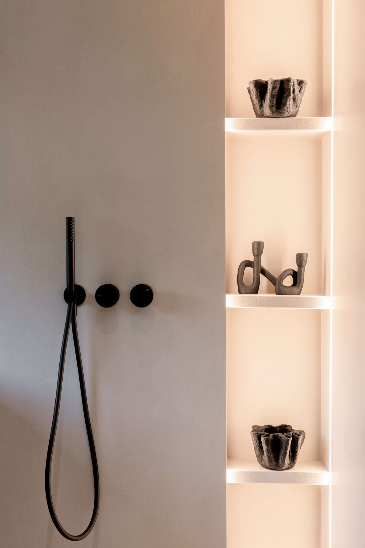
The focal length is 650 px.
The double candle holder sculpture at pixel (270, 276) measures 0.2 m across.
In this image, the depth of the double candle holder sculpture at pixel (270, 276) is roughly 1.9 m.
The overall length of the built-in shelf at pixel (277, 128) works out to 0.3 m.
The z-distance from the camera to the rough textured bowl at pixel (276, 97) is 1.8 m.
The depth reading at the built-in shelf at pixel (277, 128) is 1.8 m.
